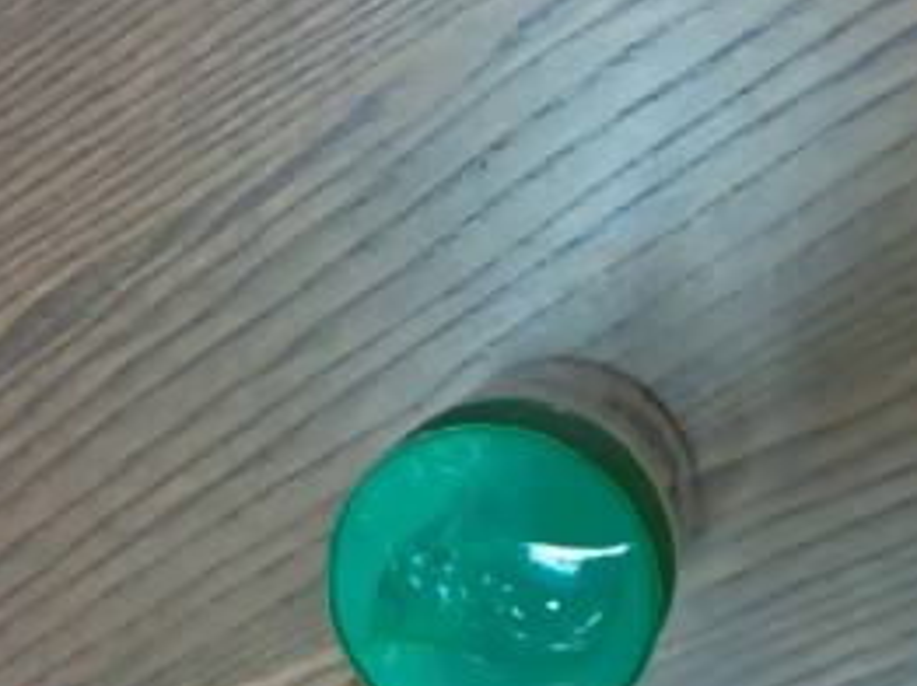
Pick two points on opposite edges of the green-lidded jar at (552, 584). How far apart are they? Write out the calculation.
Actual size: about 6.1 cm
Edges: (406, 437), (638, 670)
Size in pixels = sqrt((638 - 406)^2 + (670 - 437)^2) = 329 px
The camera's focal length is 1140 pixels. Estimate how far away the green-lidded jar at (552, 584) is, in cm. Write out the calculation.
Depth = focal length * actual size / size in pixels = 1140 * 6.1 / 329 = 21.1 cm
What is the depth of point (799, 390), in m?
0.282
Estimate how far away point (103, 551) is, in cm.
31.5
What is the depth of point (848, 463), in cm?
28.4
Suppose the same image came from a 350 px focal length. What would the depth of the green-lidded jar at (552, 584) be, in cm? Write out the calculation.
Depth = focal length * actual size / size in pixels = 350 * 6.1 / 329 = 6.5 cm
